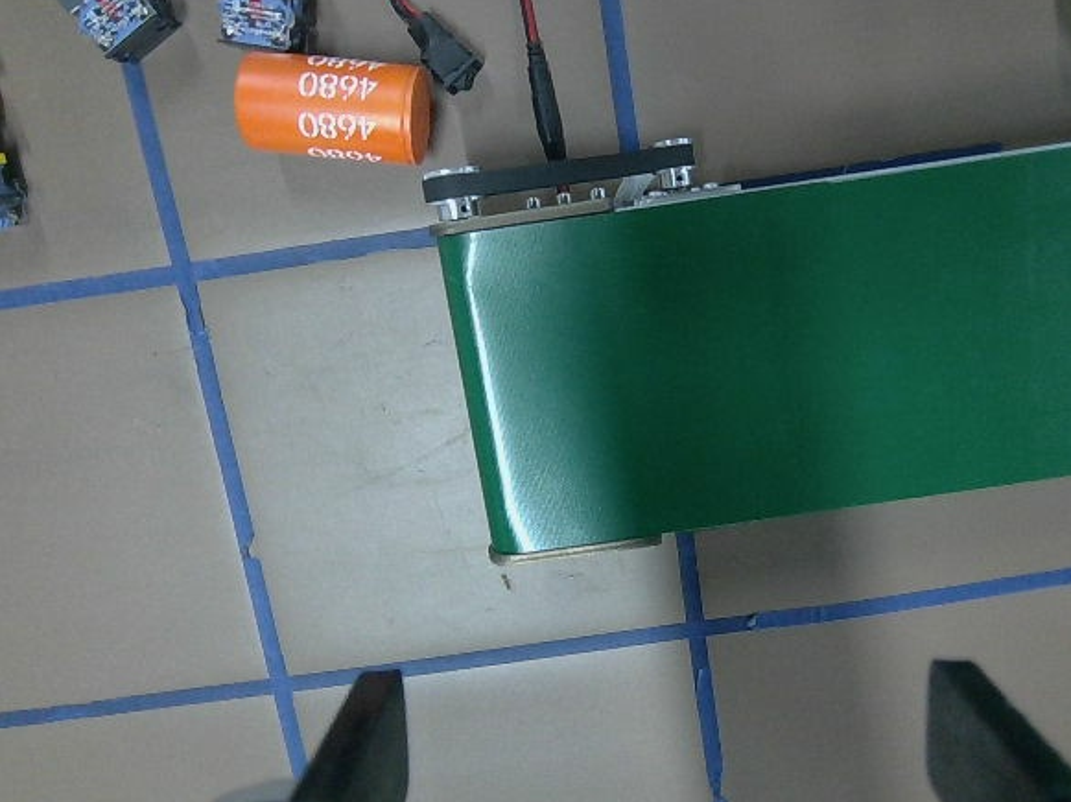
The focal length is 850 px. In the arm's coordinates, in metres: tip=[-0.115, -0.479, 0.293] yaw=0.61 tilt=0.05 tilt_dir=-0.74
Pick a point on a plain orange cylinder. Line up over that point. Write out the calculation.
Plain orange cylinder: at (312, 106)
Spot straight below the gripper: (618, 423)
Error right in the picture ≈ -0.136 m
Error up in the picture ≈ 0.145 m
Picture right, in the arm's axes = (cos(yaw), sin(yaw)) = (cos(0.61), sin(0.61)) = (0.820, 0.573)
Picture up, in the arm's axes = (-sin(yaw), cos(yaw)) = (-0.573, 0.820)
Move = error right × picture right + error up × picture up = -0.136 × (0.820, 0.573) + 0.145 × (-0.573, 0.820) = (-0.195, 0.041) m
Target = tip + move = (-0.115, -0.479) + (-0.195, 0.041) = (-0.310, -0.438) m
Length of the move = √((-0.195)² + 0.041²) = 0.199 m
Already lined up (within 0.02 m)? 0.199 ≥ 0.02, so no
